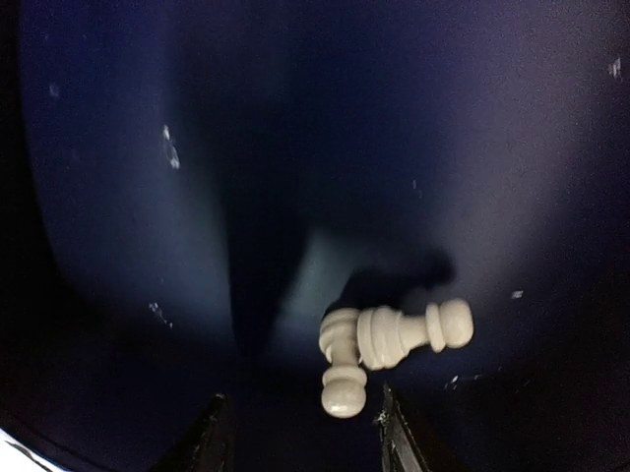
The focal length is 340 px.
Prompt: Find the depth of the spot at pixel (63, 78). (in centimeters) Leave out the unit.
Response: 5.9

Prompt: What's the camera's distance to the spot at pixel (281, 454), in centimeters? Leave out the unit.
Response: 9.4

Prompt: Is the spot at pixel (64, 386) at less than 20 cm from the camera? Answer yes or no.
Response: yes

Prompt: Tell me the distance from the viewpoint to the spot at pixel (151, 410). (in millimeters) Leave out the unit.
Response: 93

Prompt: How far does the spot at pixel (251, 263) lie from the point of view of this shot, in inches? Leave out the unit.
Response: 3.3

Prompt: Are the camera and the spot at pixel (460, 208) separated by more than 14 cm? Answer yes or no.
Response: no

